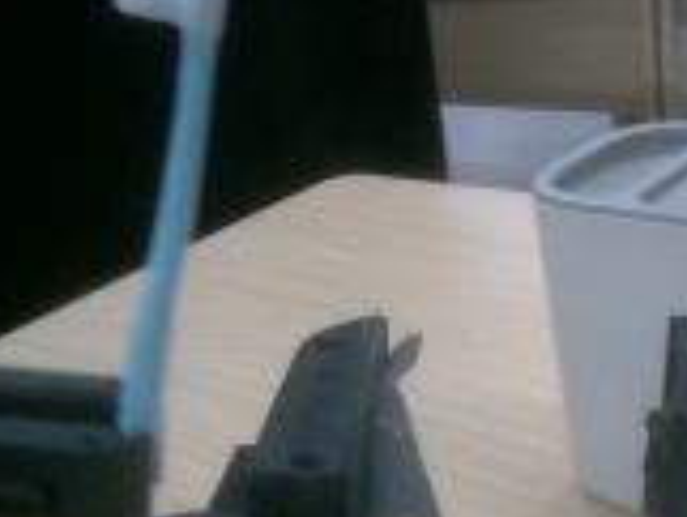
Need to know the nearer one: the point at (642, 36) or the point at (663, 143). The point at (663, 143).
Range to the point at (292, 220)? 626mm.
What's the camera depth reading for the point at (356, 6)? 1499mm.
